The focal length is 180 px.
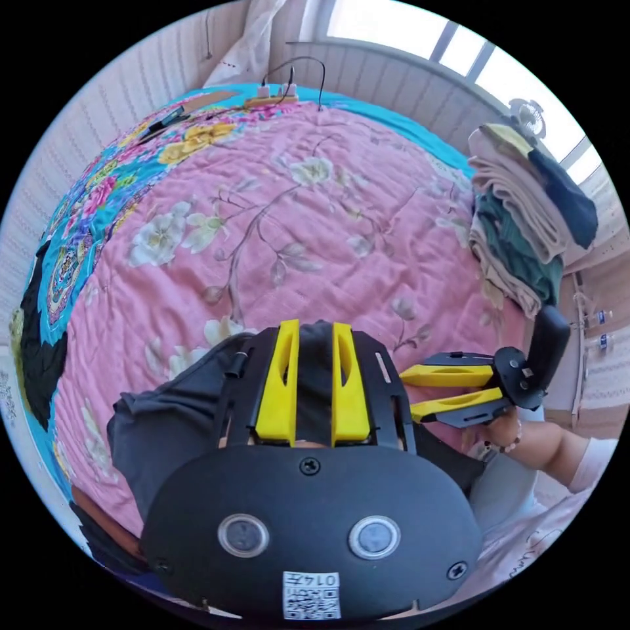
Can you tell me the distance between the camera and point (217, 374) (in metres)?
0.19

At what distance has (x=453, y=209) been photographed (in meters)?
0.30

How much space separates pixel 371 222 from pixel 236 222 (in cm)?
19.8

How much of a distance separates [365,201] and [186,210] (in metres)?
0.29

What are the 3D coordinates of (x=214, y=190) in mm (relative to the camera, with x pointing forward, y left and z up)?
(227, 171, 212)

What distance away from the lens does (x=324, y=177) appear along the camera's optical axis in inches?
10.36

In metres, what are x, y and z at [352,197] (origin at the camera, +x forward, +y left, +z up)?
(0.261, -0.055, 0.203)

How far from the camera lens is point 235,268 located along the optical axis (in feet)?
0.68

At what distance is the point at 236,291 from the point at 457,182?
2.000ft

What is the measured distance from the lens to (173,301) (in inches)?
7.40

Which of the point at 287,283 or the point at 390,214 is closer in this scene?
the point at 287,283

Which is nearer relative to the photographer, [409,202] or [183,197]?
[183,197]

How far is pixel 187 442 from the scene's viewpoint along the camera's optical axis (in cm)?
16.2

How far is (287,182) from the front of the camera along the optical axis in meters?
0.25

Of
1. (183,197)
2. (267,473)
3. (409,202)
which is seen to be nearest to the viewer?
(267,473)

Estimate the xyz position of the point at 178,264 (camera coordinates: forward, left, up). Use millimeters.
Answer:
(196, 187, 75)

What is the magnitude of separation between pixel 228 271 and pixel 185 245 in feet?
0.28

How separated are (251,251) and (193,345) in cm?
13.5

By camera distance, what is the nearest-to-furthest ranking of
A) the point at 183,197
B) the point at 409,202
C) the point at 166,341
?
the point at 166,341 < the point at 183,197 < the point at 409,202

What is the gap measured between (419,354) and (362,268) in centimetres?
13.5

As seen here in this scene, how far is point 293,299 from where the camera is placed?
0.21m

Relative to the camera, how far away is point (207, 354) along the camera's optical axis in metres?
0.19
